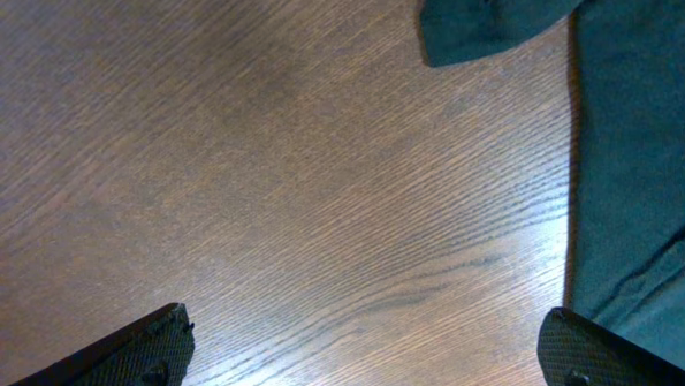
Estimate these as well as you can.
### Give the two-axis move, ignoring depth, that centers the gripper on the dark garment seen at (656, 28).
0.141 metres right and 0.067 metres up

### if the hand moves 0.06 metres straight ahead, does it still fall short of the dark garment seen at (656, 28)
yes

